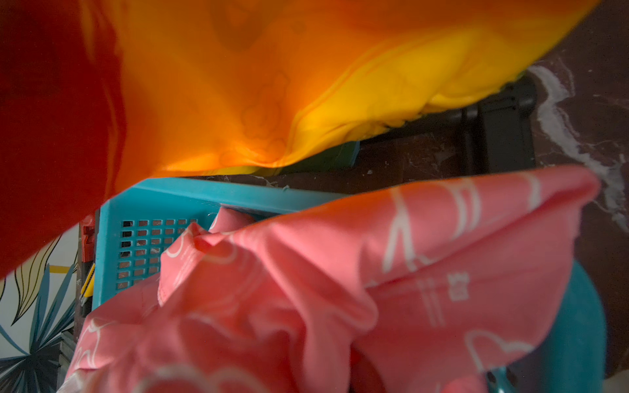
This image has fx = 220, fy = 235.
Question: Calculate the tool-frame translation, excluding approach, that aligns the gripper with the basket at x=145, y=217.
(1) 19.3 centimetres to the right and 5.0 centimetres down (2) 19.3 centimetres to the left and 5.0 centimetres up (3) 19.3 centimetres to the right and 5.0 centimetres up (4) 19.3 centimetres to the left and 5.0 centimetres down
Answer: (4)

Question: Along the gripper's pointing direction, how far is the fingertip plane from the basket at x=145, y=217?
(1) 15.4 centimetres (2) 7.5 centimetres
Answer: (1)

